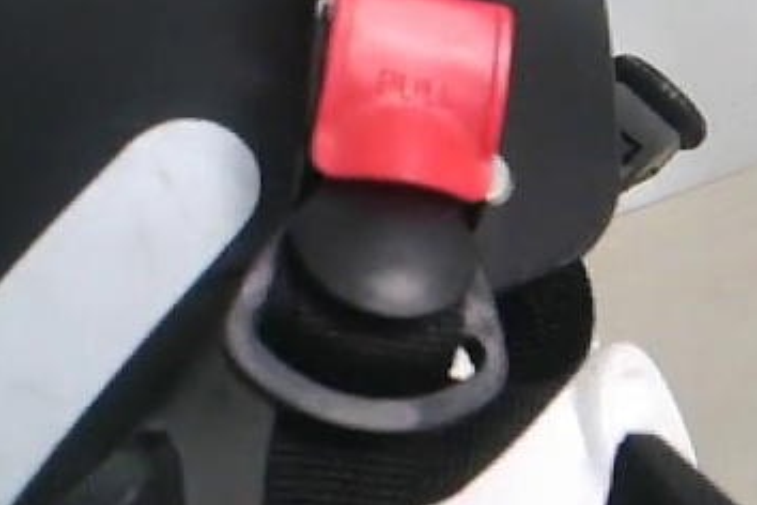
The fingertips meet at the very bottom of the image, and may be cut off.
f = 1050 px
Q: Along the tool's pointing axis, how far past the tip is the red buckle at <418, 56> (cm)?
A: Roughly 1.8 centimeters
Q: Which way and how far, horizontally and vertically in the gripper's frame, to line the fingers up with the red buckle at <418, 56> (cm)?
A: 0.2 centimeters right; 4.8 centimeters up
